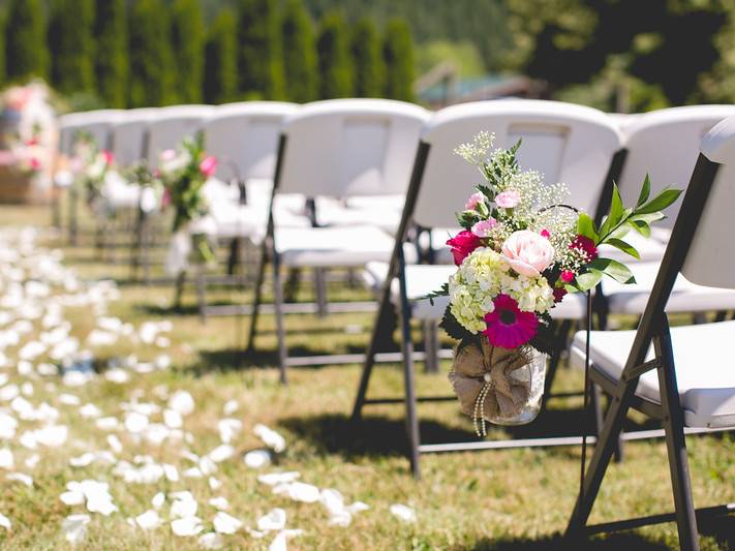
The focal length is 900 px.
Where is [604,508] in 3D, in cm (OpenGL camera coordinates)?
(64, -63, -246)

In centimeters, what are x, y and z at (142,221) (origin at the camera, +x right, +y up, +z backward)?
(-147, 35, -591)

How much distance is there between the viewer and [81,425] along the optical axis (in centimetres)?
307

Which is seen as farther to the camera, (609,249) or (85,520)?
(609,249)

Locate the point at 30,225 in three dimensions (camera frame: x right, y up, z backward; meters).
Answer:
(-3.57, 0.52, -9.55)

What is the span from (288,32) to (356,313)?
660 inches

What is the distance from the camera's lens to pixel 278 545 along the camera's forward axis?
2114 millimetres

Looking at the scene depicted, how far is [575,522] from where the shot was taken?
6.38ft

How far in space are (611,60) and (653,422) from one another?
20.7 meters

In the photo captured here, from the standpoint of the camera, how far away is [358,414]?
297cm

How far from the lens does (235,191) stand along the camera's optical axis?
6.26 m

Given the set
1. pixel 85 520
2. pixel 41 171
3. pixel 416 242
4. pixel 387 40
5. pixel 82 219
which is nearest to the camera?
pixel 85 520

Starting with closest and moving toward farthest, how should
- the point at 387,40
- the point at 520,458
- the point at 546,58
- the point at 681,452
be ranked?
the point at 681,452, the point at 520,458, the point at 387,40, the point at 546,58

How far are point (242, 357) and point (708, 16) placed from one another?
16847 mm

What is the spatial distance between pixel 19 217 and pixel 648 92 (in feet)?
45.9

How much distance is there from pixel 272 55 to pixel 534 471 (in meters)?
18.9

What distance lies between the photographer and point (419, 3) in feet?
246

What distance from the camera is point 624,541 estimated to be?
2.27 m

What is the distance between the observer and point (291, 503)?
2.45 m

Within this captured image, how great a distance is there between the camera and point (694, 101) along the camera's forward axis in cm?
1818

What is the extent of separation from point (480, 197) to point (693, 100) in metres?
18.0

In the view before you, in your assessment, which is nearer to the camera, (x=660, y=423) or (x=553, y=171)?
(x=553, y=171)

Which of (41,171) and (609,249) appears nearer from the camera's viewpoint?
(609,249)
